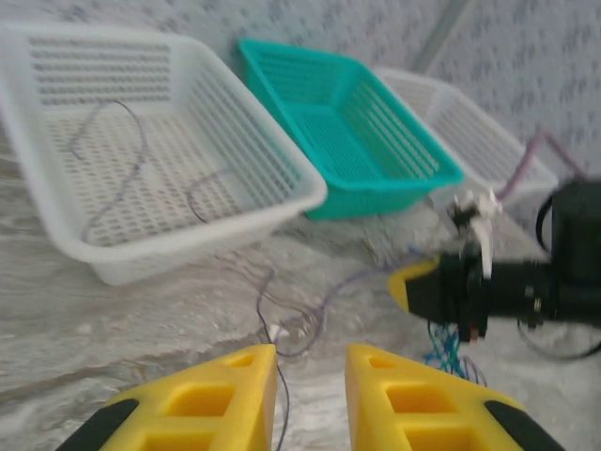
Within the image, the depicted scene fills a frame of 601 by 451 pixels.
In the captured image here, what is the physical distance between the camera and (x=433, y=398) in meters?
0.070

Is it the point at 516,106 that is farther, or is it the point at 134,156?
the point at 516,106

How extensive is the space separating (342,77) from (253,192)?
36.8cm

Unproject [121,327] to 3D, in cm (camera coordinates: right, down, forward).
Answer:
(-16.8, 9.3, 33.5)

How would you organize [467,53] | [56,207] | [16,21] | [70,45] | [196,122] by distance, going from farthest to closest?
[467,53] → [196,122] → [70,45] → [16,21] → [56,207]

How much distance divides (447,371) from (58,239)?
0.403m

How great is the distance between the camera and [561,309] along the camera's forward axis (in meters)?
0.299

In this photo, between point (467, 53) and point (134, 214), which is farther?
point (467, 53)

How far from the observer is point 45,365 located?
0.294m

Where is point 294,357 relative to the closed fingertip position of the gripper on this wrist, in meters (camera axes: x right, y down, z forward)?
(-0.012, 0.099, 0.283)

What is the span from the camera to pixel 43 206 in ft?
0.883

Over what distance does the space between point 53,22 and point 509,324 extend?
710 mm

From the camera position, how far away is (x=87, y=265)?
1.187 feet

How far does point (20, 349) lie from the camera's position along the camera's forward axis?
0.969 ft

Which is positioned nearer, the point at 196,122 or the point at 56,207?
the point at 56,207

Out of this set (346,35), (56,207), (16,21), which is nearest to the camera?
(56,207)

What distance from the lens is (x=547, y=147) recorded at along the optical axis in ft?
2.371

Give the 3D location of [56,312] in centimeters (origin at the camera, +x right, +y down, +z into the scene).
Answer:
(-22.0, 7.6, 32.3)

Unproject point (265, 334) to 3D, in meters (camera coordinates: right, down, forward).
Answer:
(-0.041, 0.113, 0.381)

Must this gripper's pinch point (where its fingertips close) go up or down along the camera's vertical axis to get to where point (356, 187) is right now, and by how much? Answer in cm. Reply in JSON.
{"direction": "up", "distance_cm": 8.0}

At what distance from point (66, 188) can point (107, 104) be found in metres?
0.164

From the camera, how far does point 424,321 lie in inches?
18.51

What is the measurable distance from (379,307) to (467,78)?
2.051 feet

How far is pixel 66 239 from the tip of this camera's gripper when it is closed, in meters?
0.238

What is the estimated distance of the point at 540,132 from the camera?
2.391 ft

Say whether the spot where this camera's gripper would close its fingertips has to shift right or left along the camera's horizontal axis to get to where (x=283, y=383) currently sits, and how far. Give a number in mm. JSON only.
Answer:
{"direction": "left", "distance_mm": 22}

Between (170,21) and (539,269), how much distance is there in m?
0.549
